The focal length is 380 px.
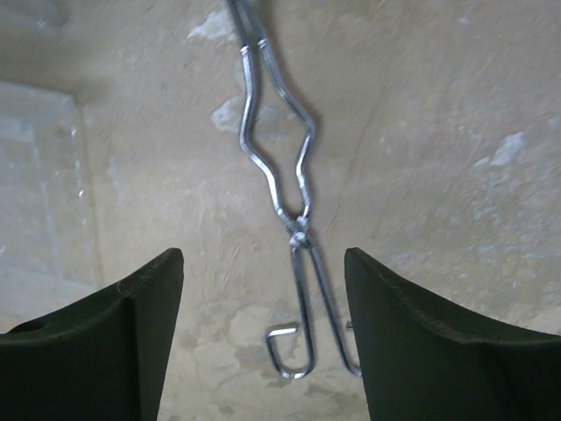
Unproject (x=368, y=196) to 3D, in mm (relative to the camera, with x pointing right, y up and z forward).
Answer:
(42, 7, 185)

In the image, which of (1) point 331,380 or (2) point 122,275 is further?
(1) point 331,380

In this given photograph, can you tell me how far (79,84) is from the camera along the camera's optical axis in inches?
6.89

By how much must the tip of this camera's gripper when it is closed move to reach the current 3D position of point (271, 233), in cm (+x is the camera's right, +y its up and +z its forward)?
(0.2, 0.5, 5.5)

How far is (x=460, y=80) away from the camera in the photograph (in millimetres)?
153

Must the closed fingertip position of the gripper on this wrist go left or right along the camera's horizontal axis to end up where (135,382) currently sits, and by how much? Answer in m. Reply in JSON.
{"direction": "left", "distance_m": 0.029}

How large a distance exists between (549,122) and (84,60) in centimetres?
20.1

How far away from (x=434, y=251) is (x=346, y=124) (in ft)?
0.27

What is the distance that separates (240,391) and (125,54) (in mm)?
239

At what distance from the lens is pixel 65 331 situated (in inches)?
2.68

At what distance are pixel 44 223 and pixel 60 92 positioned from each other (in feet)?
0.28

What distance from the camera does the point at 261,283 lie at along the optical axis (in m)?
0.22

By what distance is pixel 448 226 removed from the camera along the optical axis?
0.19 meters

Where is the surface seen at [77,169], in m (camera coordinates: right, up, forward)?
(-0.109, 0.022, 0.199)

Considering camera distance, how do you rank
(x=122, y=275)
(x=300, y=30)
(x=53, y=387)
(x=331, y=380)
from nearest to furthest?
(x=53, y=387) < (x=300, y=30) < (x=122, y=275) < (x=331, y=380)

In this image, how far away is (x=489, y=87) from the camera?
0.15 m

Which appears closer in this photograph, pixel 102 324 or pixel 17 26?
pixel 102 324

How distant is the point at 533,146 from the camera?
0.535 feet

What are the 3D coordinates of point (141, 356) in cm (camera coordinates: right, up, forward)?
(-3.6, -3.8, 9.7)

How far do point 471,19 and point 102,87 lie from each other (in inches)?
6.17

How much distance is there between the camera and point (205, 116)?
0.17m

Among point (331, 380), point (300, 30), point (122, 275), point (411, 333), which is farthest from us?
point (331, 380)

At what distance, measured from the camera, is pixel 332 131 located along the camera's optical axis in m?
0.17

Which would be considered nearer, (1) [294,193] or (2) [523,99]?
(2) [523,99]

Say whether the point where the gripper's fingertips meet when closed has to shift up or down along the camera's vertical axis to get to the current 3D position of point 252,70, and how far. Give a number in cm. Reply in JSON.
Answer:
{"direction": "up", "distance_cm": 7.7}

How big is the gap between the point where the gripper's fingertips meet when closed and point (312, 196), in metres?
0.05

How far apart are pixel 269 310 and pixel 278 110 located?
4.89 inches
